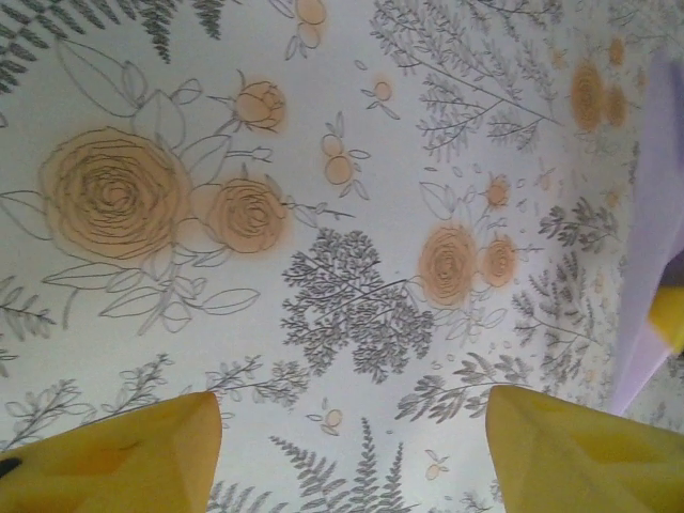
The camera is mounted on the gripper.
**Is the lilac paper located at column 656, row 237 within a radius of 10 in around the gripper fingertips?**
Yes

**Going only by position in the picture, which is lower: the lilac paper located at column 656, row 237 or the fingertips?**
The fingertips

